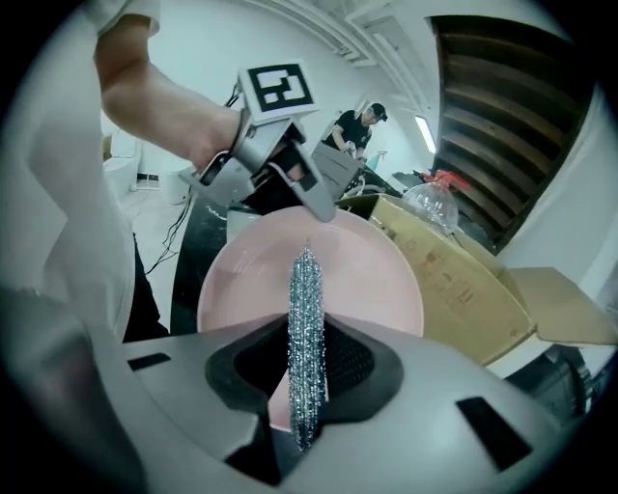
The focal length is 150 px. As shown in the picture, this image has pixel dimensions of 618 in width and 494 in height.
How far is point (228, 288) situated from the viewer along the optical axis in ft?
0.472

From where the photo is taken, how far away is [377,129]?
7.040ft

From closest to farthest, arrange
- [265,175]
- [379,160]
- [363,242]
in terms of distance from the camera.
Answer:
1. [265,175]
2. [363,242]
3. [379,160]

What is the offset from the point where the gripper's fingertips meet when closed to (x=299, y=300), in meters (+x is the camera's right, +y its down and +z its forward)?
(0.001, -0.015, -0.013)

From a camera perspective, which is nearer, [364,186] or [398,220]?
[398,220]

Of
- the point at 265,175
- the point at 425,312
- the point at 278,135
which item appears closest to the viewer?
the point at 278,135

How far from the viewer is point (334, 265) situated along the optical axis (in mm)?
209

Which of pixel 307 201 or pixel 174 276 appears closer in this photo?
pixel 307 201

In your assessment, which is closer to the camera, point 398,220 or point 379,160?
point 398,220

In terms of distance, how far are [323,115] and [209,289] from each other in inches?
102.90

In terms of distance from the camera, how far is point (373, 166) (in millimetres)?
957

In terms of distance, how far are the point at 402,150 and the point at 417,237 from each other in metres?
3.484

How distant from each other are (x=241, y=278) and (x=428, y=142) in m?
3.838

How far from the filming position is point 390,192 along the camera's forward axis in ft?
2.813

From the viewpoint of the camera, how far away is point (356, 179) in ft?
2.316

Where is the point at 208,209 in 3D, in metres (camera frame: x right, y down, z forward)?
(-0.258, -0.085, 0.325)

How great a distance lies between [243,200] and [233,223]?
19.0cm

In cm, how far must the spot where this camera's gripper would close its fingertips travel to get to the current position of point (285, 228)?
11.0

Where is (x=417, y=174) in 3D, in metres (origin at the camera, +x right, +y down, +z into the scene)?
(0.995, -0.638, 1.090)

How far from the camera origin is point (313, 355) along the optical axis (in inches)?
3.20

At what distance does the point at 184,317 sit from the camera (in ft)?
0.499

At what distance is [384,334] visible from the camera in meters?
0.067

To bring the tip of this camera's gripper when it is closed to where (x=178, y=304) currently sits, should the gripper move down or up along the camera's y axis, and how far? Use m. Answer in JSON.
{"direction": "down", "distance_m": 0.035}

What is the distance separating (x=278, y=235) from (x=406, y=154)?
3894 millimetres

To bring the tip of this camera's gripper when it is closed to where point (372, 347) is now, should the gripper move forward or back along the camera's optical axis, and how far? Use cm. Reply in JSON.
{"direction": "back", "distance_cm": 5.0}

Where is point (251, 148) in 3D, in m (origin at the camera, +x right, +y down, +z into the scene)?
(-0.048, -0.080, 0.105)

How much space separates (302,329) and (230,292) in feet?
0.333
